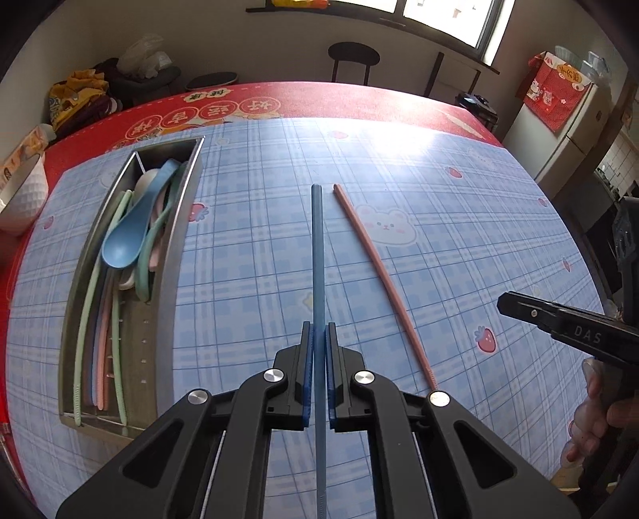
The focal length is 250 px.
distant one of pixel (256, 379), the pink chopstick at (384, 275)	the pink chopstick at (384, 275)
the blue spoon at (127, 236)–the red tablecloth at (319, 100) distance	39 centimetres
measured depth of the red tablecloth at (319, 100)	38 centimetres
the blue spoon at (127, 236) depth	16 centimetres
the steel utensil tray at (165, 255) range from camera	14 centimetres
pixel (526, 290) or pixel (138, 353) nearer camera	pixel (138, 353)
